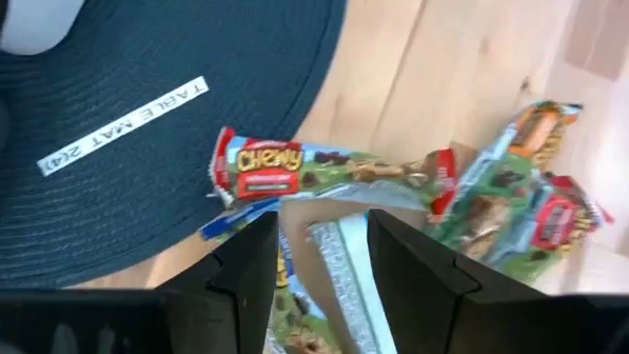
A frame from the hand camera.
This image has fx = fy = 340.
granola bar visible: Yes.
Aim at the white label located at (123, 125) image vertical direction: up
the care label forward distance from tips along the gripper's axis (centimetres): Not in frame.
